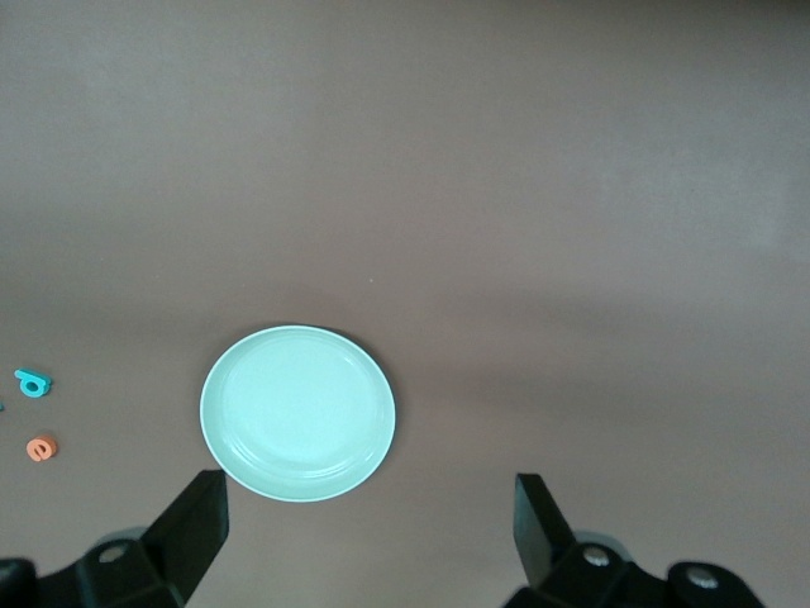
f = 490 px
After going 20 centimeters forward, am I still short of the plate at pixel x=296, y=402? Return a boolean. True
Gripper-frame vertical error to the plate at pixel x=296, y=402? 8.3 centimeters down.
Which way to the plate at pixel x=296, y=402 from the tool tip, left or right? Left.
